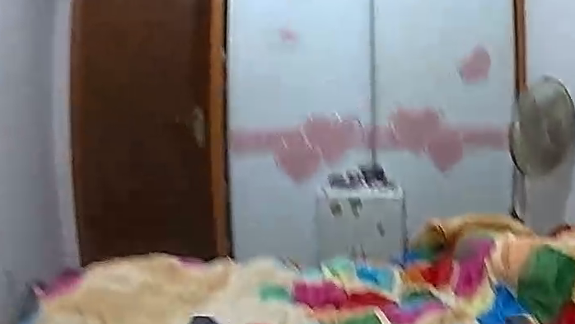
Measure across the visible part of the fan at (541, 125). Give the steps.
True size: about 37.7 cm
Edges: (531, 84), (552, 170)
Size in pixels = sqrt((552 - 531)^2 + (170 - 84)^2) = 89 px
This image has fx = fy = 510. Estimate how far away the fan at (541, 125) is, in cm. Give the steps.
Depth = focal length * true size / size in pixels = 510 * 37.7 / 89 = 216.0 cm
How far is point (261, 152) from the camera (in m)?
2.31
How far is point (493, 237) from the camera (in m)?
1.21
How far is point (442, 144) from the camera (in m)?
2.48
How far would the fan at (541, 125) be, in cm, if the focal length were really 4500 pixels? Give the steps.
Depth = focal length * true size / size in pixels = 4500 * 37.7 / 89 = 1906.2 cm
